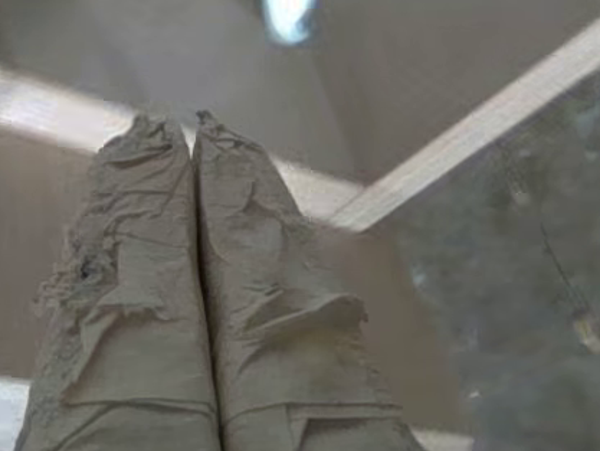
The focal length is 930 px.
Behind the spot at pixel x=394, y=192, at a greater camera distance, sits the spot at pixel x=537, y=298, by 8 cm.
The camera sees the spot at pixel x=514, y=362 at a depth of 41 cm.
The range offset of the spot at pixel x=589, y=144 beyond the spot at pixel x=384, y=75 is 8 cm.
